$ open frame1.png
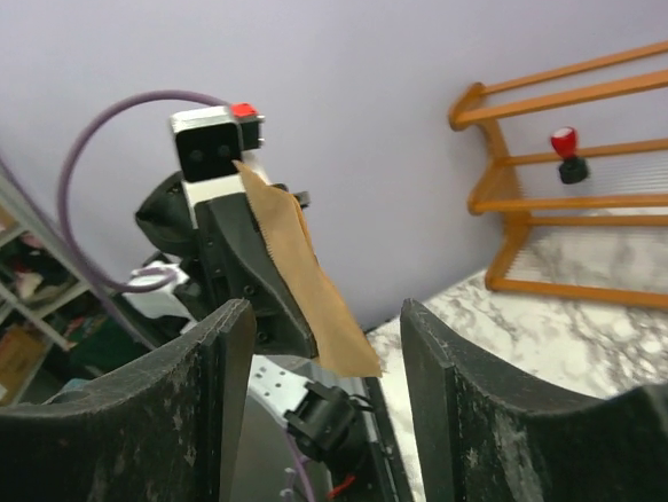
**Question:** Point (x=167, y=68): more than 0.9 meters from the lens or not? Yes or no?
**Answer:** no

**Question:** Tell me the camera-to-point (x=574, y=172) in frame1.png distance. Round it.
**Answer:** approx. 0.64 meters

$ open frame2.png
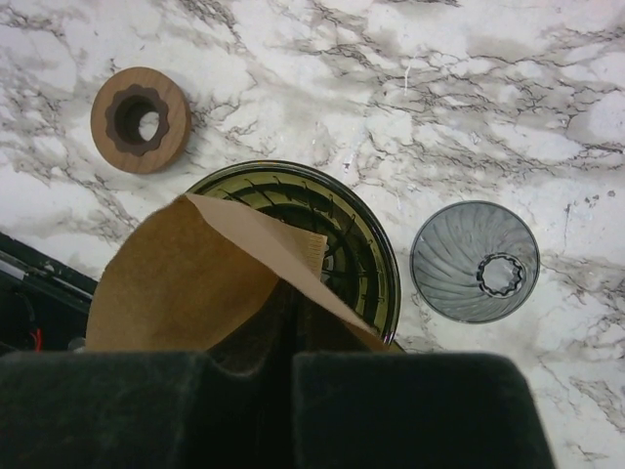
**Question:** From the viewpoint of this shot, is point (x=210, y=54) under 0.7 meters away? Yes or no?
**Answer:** yes

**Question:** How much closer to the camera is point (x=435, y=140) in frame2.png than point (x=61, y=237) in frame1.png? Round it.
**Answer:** 0.38 meters

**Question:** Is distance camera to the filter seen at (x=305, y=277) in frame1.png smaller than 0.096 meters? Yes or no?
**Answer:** no

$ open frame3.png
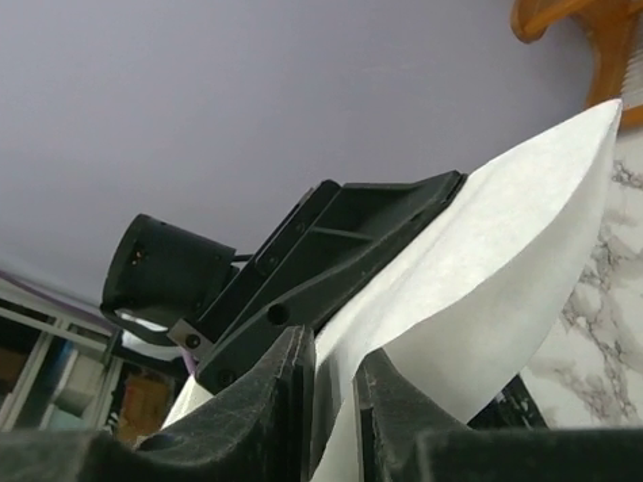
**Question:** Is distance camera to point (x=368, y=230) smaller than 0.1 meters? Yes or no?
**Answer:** no

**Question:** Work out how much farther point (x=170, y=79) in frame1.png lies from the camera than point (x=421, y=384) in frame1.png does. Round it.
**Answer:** approx. 0.55 meters

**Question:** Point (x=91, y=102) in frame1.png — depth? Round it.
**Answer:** approx. 0.66 meters

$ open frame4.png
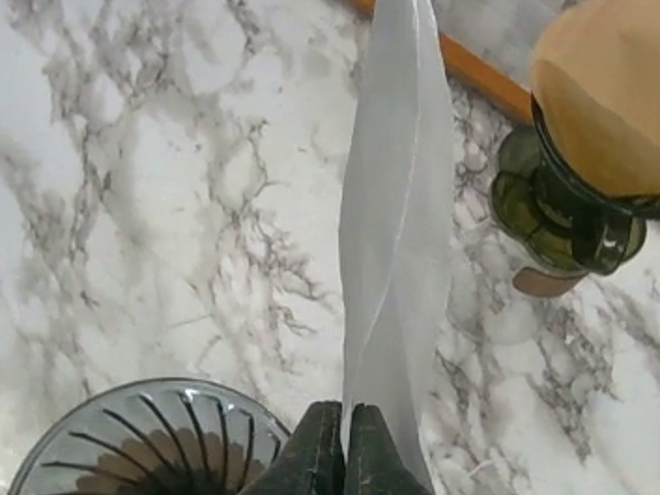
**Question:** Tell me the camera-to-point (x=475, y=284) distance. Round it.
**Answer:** approx. 0.53 meters

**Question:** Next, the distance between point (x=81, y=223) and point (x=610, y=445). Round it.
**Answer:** approx. 0.40 meters

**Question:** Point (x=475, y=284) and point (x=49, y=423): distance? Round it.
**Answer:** approx. 0.30 meters

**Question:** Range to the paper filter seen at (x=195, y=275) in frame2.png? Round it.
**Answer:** approx. 0.13 meters

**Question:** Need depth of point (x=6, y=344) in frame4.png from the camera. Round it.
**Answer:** approx. 0.47 meters

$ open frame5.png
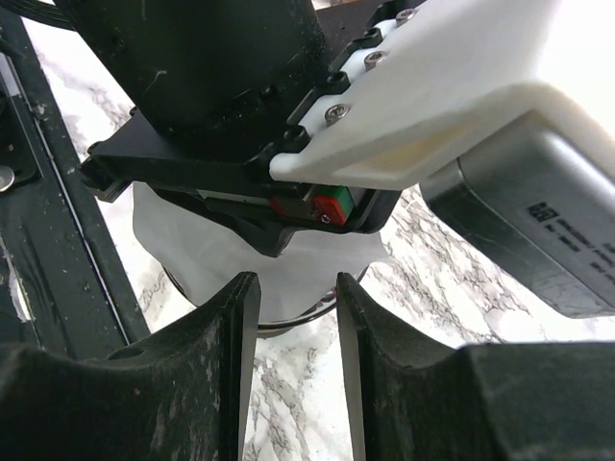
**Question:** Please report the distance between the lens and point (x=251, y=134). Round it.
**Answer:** approx. 0.08 meters

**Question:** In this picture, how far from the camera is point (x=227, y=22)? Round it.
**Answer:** approx. 0.08 meters

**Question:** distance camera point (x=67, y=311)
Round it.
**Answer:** approx. 0.34 meters

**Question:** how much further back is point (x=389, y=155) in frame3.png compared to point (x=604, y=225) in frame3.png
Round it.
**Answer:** approx. 0.16 meters

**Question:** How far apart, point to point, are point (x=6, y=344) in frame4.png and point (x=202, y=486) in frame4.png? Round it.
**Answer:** approx. 0.22 meters

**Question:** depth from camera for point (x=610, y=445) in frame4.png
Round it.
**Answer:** approx. 0.49 meters

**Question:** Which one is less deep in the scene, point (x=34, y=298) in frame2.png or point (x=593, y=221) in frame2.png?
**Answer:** point (x=593, y=221) in frame2.png

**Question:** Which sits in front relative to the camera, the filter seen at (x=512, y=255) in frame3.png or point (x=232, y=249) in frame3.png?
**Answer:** the filter seen at (x=512, y=255) in frame3.png

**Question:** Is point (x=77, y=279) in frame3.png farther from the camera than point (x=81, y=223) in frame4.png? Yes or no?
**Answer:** yes

